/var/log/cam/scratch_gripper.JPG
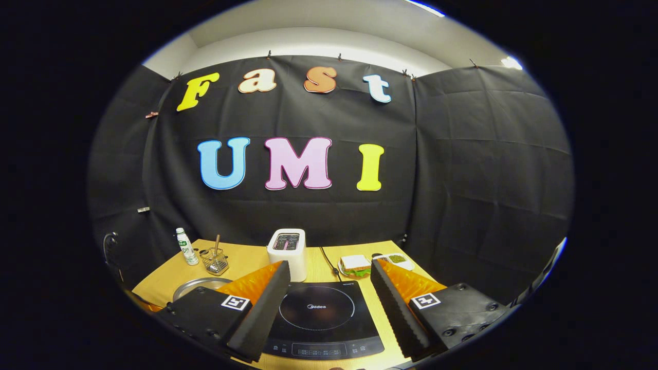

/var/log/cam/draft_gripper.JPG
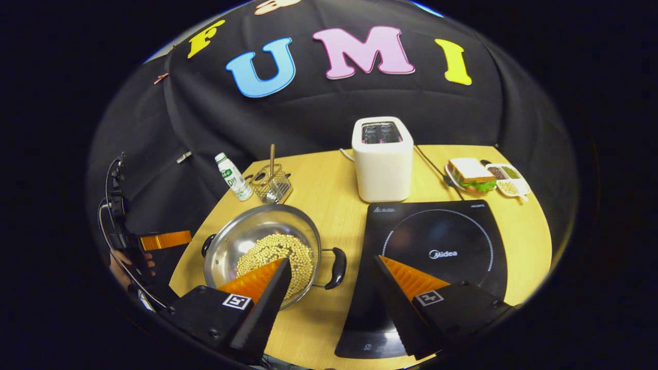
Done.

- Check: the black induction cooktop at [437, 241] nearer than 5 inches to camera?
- No.
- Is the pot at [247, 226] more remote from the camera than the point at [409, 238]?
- Yes.
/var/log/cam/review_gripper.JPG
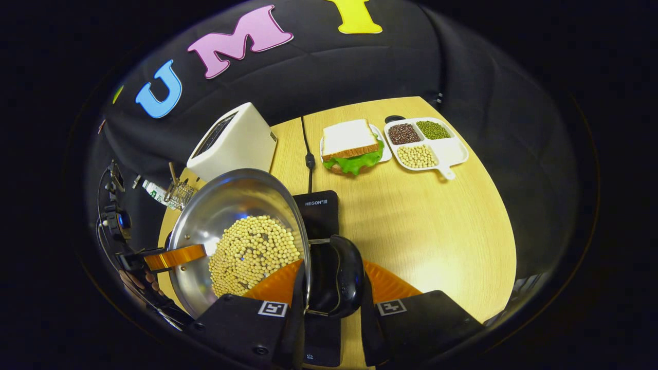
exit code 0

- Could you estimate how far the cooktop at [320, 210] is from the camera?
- 8.9 inches.
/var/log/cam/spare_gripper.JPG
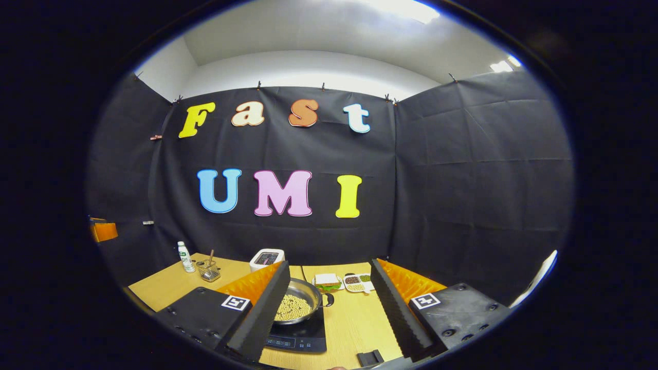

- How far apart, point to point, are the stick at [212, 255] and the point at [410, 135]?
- 59.8 inches.
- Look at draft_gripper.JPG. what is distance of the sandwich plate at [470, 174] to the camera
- 12.7 inches.
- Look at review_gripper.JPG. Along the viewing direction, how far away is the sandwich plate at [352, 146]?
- 10.7 inches.
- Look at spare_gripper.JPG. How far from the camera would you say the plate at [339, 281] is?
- 24.1 inches.
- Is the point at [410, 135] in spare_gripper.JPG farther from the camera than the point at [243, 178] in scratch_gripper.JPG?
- Yes.
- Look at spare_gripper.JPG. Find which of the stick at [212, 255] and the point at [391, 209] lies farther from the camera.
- The point at [391, 209].
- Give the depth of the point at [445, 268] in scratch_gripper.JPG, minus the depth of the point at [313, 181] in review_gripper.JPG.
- 17.2 inches.
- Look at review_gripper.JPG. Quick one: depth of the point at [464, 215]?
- 7.6 inches.
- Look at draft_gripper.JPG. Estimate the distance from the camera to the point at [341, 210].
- 16.6 inches.
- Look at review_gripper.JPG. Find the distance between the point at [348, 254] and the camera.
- 4.6 inches.
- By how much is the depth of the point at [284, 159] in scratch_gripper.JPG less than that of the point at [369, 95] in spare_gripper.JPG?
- 14.2 inches.
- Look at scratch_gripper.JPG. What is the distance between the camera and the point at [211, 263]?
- 18.8 inches.
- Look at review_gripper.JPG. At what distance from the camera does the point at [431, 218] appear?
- 8.4 inches.
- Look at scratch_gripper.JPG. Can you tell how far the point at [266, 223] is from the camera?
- 34.6 inches.
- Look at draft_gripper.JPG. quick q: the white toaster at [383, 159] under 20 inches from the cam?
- Yes.
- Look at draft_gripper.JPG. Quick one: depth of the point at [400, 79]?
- 18.9 inches.
